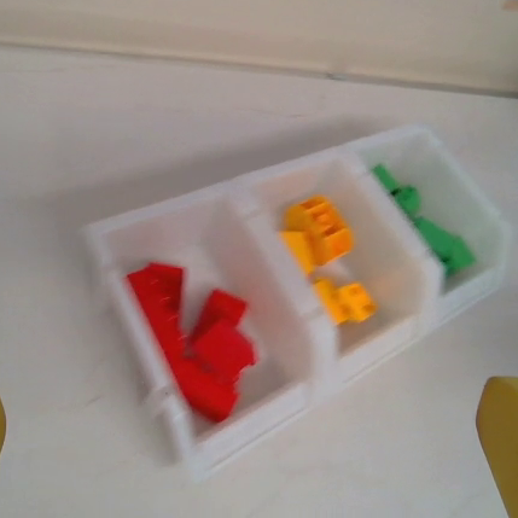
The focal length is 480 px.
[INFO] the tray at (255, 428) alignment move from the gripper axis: right 0.014 m; down 0.194 m
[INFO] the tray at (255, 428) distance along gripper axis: 0.165 m
